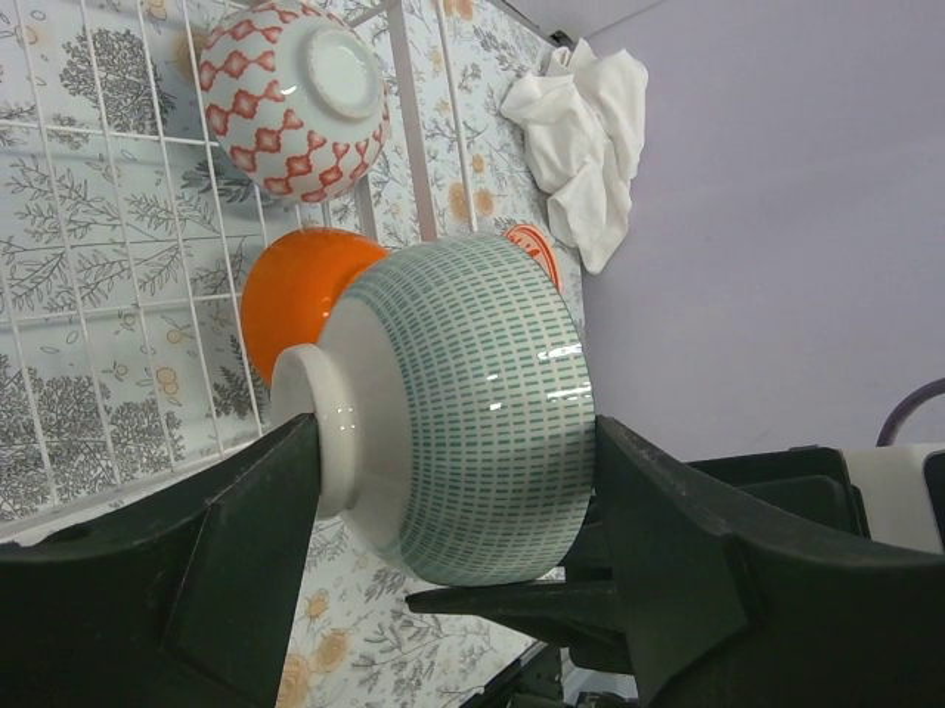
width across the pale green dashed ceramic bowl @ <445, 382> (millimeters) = 71
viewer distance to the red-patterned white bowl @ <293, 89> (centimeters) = 30.3
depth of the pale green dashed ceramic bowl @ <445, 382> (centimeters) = 13.7
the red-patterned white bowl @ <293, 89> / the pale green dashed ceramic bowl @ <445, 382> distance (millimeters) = 238
